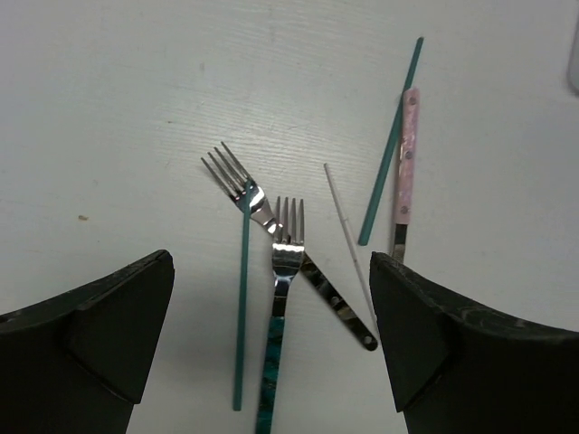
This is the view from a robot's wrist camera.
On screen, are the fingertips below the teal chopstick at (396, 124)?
yes
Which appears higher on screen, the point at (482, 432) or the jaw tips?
the jaw tips
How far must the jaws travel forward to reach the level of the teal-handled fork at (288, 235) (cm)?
9.5
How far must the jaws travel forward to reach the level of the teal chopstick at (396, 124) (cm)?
17.6
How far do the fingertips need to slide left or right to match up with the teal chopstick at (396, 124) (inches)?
right 4.0
